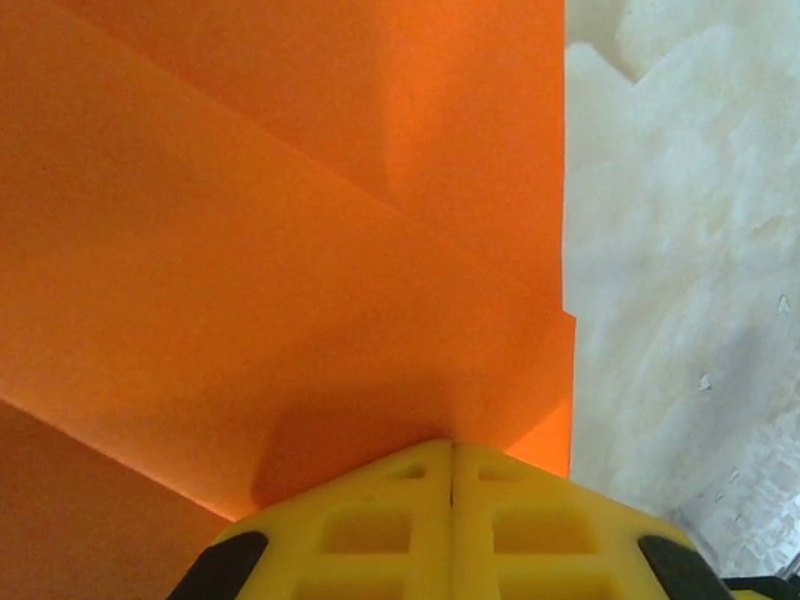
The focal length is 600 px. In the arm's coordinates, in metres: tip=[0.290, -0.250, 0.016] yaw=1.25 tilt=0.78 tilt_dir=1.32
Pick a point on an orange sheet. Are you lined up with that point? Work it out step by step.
Orange sheet: pixel (196, 303)
Going straight down, the gripper lands at: (444, 467)
Gap right in the image ≈ -0.033 m
Gap up in the image ≈ 0.041 m
Image right, in the arm's axes = (cos(yaw), sin(yaw)) = (cos(1.25), sin(1.25)) = (0.315, 0.949)
Image up, in the arm's axes = (-sin(yaw), cos(yaw)) = (-0.949, 0.315)
Move = gap right · image right + gap up · image up = -0.033 · (0.315, 0.949) + 0.041 · (-0.949, 0.315) = (-0.049, -0.018) m
Goal = tip + move = (0.290, -0.250) + (-0.049, -0.018) = (0.241, -0.268) m
Length of the move = √((-0.049)² + (-0.018)²) = 0.052 m
Lined up (within 0.02 m)? 0.052 ≥ 0.02, so no
